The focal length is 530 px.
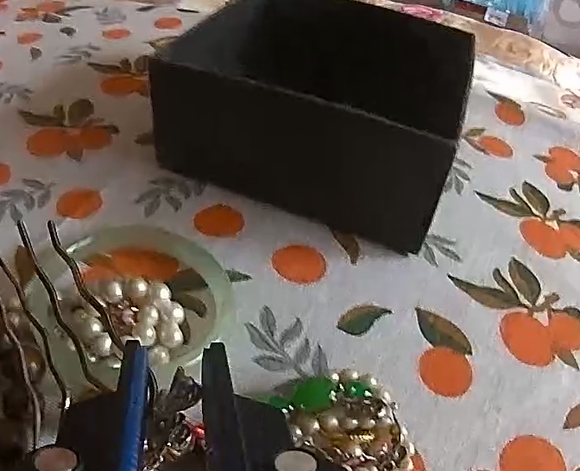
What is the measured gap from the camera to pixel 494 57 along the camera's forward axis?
45.35 inches

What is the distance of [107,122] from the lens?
0.874 ft

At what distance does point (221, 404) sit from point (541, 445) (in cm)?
12.8

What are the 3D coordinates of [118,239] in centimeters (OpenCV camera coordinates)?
(-6.8, 0.2, 20.6)

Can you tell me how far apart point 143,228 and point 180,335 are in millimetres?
57

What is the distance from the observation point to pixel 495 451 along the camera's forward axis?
15.9 cm

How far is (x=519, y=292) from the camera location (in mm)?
212

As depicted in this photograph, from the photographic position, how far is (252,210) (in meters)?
0.228

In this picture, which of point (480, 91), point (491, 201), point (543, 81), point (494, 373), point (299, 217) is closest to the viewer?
point (494, 373)

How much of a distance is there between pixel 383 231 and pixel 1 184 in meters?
0.174

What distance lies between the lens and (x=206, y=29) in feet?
0.786

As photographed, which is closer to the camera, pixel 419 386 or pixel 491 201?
pixel 419 386

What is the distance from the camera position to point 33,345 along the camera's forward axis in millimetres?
159

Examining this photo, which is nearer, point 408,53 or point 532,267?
point 532,267

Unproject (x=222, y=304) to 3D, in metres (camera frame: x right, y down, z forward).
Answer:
(-0.024, 0.025, 0.190)

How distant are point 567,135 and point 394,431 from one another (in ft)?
0.815

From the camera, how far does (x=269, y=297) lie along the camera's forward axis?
7.68 inches
